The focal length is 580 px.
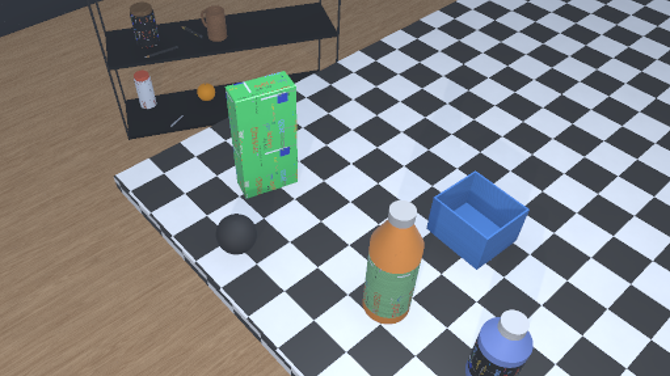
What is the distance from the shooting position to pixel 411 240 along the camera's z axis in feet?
2.11

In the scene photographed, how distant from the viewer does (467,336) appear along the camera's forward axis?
0.73 meters

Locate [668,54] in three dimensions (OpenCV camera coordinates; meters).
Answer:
(0.661, -0.264, 1.198)

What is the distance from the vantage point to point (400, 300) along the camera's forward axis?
0.70 metres

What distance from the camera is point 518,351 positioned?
0.62 metres

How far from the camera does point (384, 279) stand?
673 mm

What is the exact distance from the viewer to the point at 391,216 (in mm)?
626

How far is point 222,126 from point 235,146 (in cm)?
18.0

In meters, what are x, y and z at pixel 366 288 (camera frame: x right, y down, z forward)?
(0.040, 0.126, 0.719)

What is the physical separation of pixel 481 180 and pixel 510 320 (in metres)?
0.27

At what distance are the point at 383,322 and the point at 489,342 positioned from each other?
0.15 metres

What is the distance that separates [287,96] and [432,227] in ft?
0.91

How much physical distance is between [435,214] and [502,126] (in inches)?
11.41

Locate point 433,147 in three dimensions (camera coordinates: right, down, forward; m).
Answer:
(0.164, -0.067, 0.980)

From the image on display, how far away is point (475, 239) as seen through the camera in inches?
30.56

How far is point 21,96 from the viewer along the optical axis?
2440 mm

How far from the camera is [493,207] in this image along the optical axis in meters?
0.85
